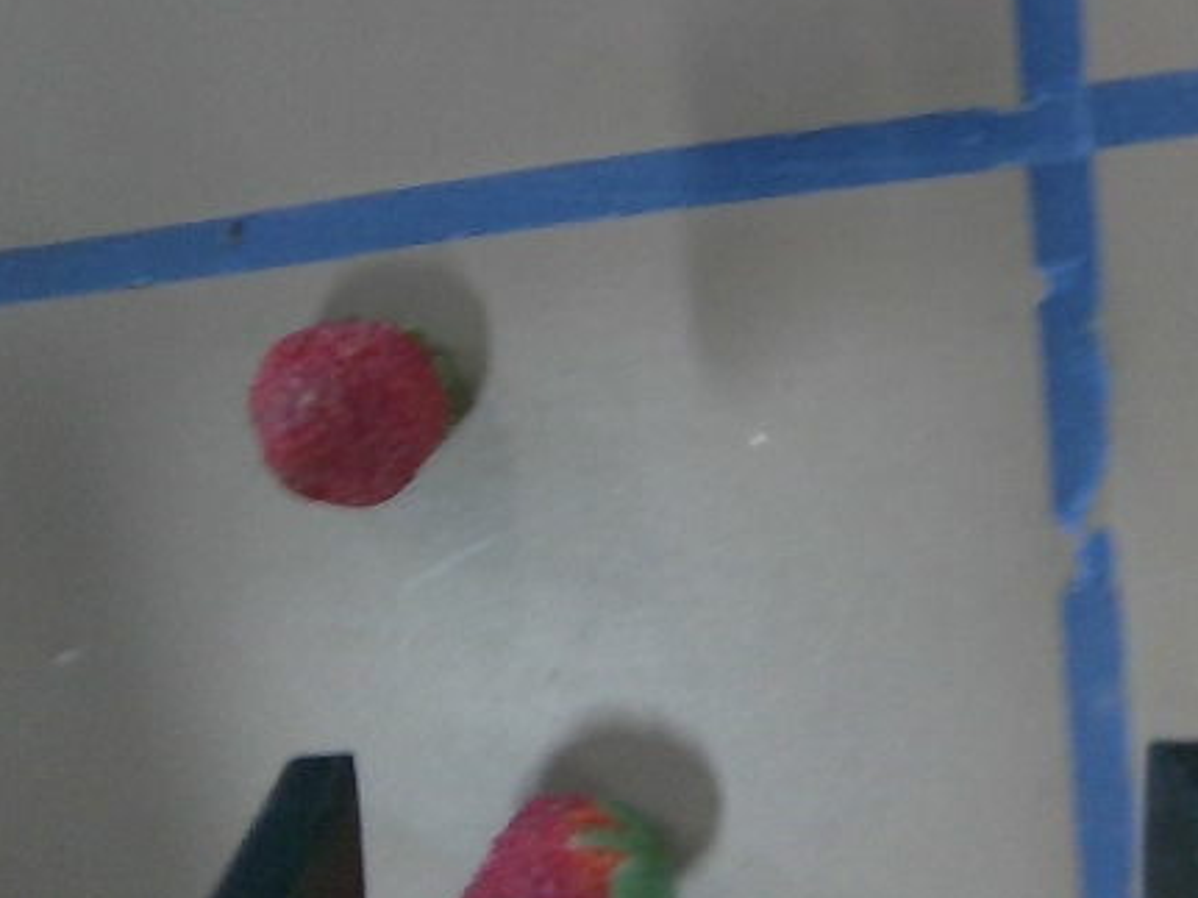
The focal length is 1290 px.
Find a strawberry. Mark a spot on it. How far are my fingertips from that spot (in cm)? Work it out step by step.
Where the fingertips would meet: at (744, 781), depth: about 16.0 cm
Strawberry: at (571, 893), depth: about 20.4 cm
Ahead = object depth - fingertip depth = 20.4 - 16.0 = 4.4 cm
Right of the fingertips: about -2.4 cm
Down from the fingertips: about 3.4 cm
Distance = sqrt(ahead^2 + right^2 + down^2) = sqrt(4.4^2 + (-2.4)^2 + 3.4^2) = 6.1 cm
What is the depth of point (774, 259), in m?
0.205
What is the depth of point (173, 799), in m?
0.246
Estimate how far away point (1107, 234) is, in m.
0.194
